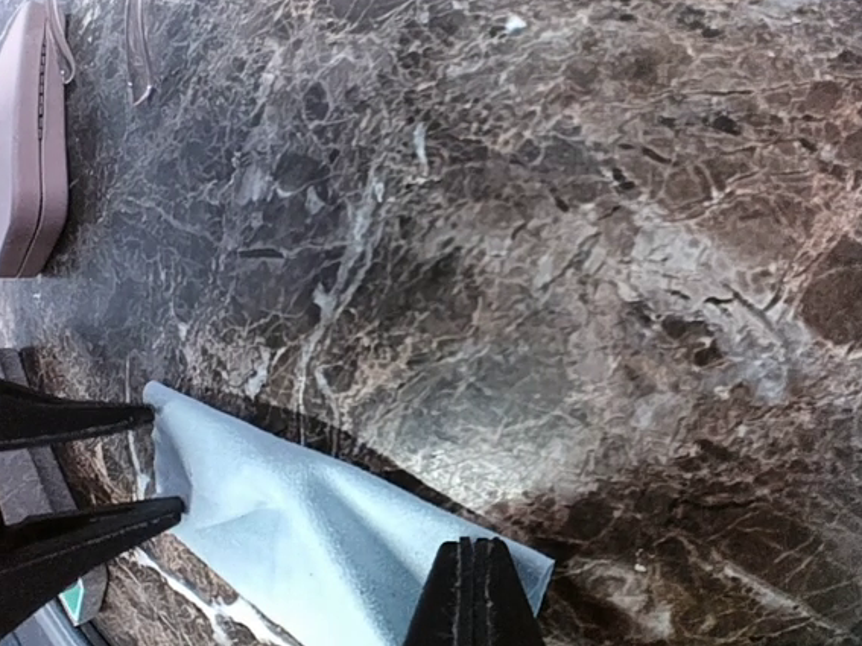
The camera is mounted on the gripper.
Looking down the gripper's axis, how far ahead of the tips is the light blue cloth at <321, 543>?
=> Around 0.5 inches to go.
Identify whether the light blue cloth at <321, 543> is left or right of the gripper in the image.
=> Left.
